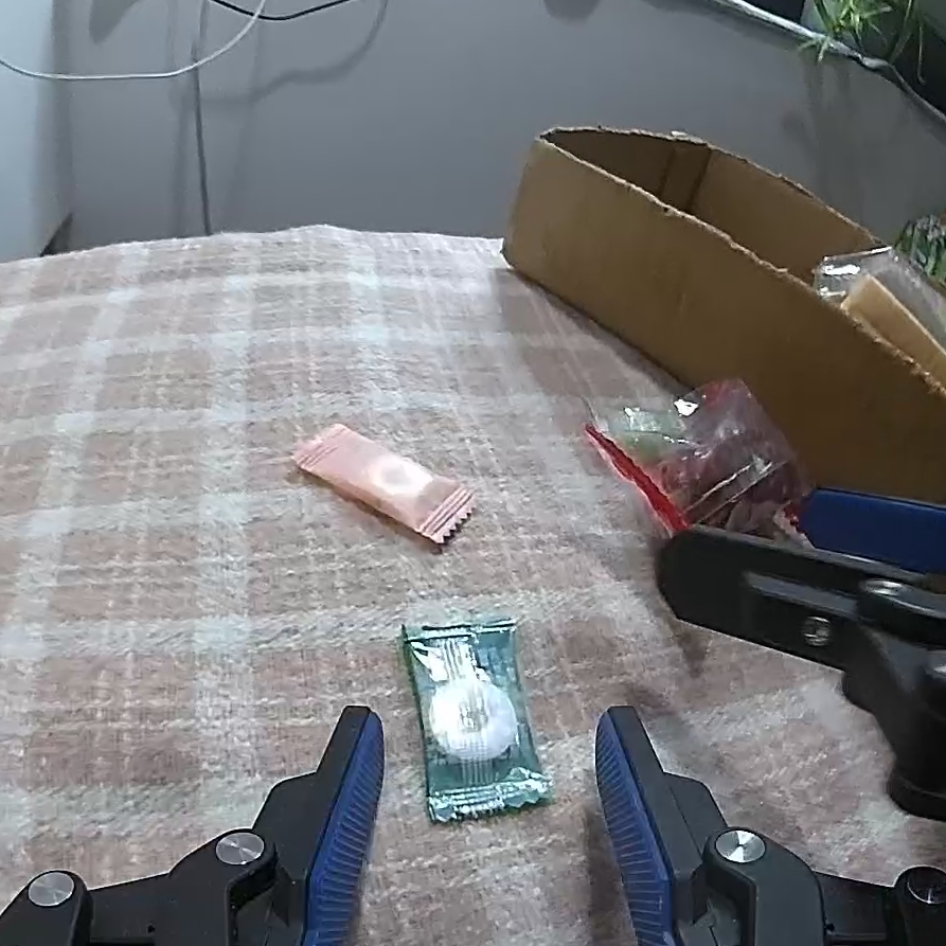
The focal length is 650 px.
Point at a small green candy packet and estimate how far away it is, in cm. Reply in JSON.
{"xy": [477, 721], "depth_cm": 12.8}
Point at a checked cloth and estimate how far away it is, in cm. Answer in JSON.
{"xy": [27, 510], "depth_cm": 13.7}
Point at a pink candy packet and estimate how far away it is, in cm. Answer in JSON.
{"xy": [387, 485], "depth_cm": 16.4}
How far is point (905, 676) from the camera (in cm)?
6.6
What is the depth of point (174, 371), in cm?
18.0
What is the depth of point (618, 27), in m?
0.491
